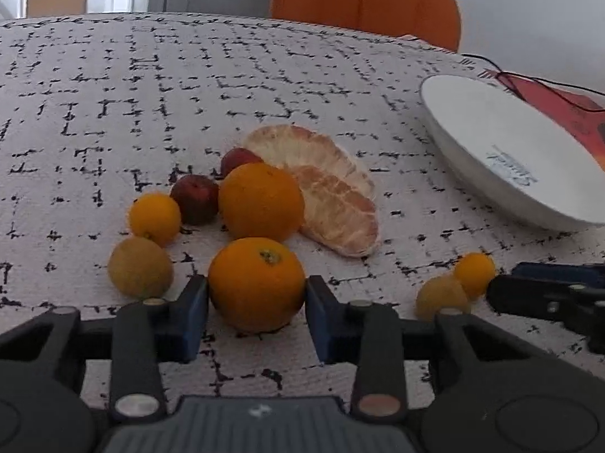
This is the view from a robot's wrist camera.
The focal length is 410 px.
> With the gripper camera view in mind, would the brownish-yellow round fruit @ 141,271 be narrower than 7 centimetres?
Yep.
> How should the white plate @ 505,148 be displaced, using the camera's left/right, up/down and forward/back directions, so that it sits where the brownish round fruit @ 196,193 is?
Left 26.3 centimetres / down 3.9 centimetres / back 13.8 centimetres.
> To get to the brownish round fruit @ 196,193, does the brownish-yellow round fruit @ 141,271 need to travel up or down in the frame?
Up.
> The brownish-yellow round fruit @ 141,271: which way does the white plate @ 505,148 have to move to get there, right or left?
Left.
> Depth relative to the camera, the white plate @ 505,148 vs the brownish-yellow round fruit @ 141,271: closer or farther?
Farther.
